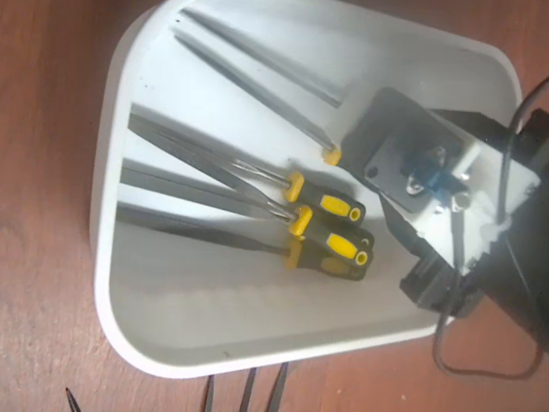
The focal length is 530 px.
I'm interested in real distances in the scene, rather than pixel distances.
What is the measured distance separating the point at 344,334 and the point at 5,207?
18.1cm

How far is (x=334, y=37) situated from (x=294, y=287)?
141mm

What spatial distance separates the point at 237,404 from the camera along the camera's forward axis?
0.359 metres

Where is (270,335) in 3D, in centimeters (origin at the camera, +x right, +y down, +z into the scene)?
(-0.2, 6.0, 27.8)

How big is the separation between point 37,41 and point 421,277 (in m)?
0.209

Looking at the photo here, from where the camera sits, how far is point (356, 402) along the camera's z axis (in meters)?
0.420

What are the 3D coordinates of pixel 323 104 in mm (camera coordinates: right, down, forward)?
(30, -58, 315)

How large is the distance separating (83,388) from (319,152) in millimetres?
180

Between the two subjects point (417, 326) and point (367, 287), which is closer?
point (417, 326)

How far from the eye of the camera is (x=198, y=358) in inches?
9.79

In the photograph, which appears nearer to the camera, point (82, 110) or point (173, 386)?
point (82, 110)

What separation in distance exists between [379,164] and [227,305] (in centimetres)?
11.4

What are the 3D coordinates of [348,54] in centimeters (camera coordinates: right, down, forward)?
(4.5, -8.6, 31.1)

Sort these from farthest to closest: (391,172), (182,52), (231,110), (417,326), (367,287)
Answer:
(367,287) > (417,326) > (231,110) > (182,52) > (391,172)

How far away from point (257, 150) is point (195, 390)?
143mm

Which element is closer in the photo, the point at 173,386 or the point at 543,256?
the point at 543,256

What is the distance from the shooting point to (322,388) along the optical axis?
0.395 meters

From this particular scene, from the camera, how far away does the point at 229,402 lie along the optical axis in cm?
35.4

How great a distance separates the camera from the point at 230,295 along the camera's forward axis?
11.73 inches

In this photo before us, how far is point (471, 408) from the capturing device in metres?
0.507

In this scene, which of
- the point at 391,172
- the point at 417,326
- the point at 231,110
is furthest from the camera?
the point at 417,326

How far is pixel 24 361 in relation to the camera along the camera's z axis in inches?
10.81

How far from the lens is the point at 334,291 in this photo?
13.06 inches
